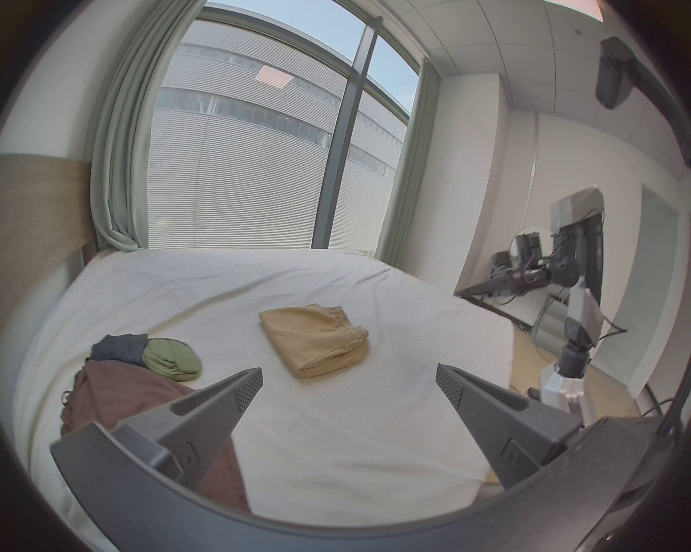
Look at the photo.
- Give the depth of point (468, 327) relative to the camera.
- Maybe 73.3cm.
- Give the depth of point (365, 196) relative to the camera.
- Maybe 174.8cm.
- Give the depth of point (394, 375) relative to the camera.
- Maybe 42.8cm.
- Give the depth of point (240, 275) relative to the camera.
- Maybe 73.8cm.
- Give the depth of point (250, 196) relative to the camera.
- Maybe 116.9cm.
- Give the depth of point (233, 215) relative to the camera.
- Maybe 114.1cm.
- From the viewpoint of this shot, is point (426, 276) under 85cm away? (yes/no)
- No.
